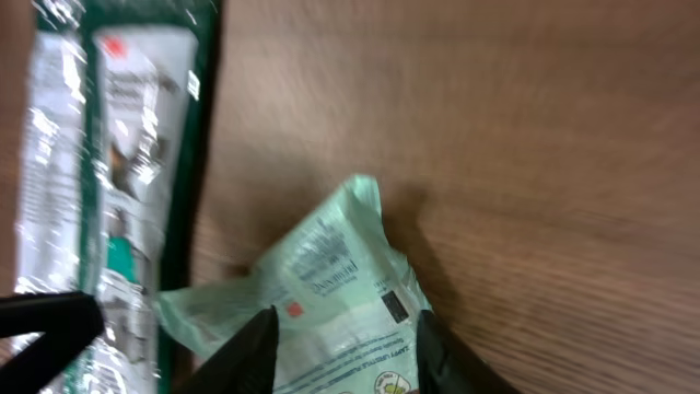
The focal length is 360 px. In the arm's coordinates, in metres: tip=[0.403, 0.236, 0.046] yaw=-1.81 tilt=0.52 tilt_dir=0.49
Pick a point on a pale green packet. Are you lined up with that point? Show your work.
Pale green packet: pixel (334, 278)
Where the gripper would land: (376, 294)
Gap right in the picture ≈ -0.015 m
Gap up in the picture ≈ 0.003 m
Picture right, in the arm's axes = (cos(yaw), sin(yaw)) = (cos(-1.81), sin(-1.81)) = (-0.237, -0.972)
Picture up, in the arm's axes = (-sin(yaw), cos(yaw)) = (0.972, -0.237)
Move = gap right × picture right + gap up × picture up = -0.015 × (-0.237, -0.972) + 0.003 × (0.972, -0.237) = (0.006, 0.014) m
New position = tip + move = (0.403, 0.236) + (0.006, 0.014) = (0.409, 0.250) m
Distance to move = √(0.006² + 0.014²) = 0.015 m
Lined up (within 0.02 m)? 0.015 < 0.02, so yes
